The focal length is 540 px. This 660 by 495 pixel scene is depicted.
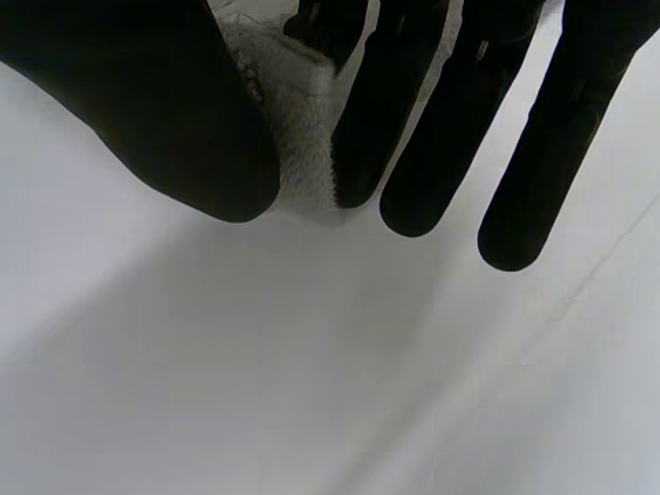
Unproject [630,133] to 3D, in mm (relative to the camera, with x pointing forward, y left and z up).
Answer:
(277, -156, 59)

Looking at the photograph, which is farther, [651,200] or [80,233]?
[651,200]

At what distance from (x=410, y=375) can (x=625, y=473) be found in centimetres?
12.3

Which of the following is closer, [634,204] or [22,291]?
[22,291]

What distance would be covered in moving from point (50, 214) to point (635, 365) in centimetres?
26.6

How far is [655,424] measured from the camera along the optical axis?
0.850ft

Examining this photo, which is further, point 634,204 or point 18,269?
point 634,204

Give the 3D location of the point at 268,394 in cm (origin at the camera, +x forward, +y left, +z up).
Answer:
(20.5, 2.3, -5.6)

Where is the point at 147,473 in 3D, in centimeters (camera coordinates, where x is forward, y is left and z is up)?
(19.1, 6.5, -8.0)

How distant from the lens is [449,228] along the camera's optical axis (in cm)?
23.7

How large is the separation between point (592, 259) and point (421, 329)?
98 mm

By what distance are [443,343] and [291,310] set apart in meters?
0.067

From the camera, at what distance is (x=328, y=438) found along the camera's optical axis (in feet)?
0.689

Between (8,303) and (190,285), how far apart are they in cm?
6.1

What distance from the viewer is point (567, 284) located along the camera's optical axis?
0.252m

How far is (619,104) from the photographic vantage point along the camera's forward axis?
277 mm

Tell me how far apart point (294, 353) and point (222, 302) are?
0.110ft

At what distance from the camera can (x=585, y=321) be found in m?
0.254

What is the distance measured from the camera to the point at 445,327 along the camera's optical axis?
0.751ft

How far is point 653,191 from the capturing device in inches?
10.86

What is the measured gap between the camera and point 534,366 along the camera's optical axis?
0.242 m
